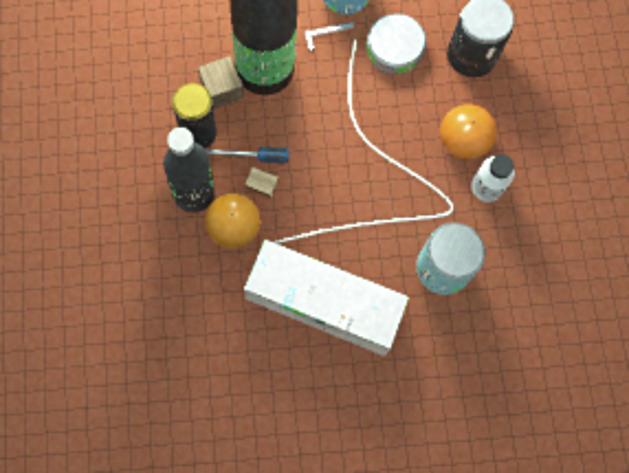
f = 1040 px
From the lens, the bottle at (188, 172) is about 1.31 meters away.
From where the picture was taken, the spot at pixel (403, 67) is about 1.49 meters away.
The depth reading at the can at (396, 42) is 1.50 meters.
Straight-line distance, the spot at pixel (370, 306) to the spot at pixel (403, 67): 0.36 meters.
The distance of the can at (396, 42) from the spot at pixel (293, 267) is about 0.37 meters.
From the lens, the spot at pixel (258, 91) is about 1.49 meters away.
